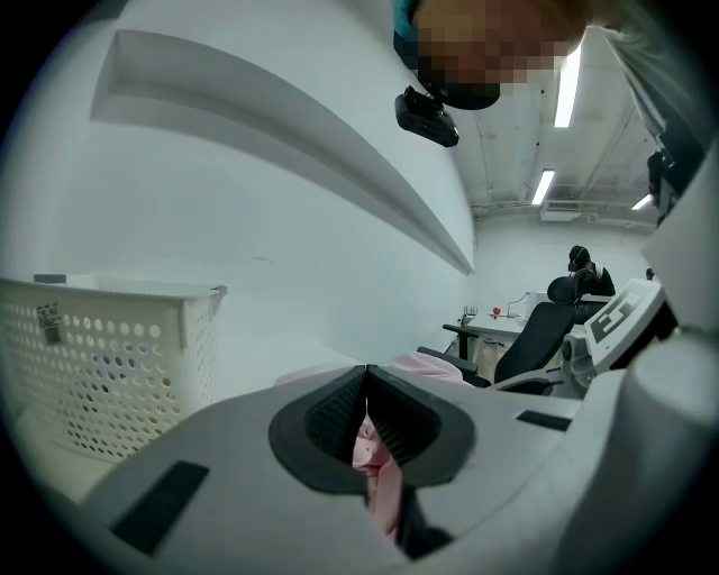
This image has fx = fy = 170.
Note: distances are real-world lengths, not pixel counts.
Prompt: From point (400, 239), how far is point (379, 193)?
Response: 11.8 inches.

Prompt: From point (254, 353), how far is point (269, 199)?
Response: 16.4 inches.

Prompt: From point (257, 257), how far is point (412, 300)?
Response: 39.4 inches.

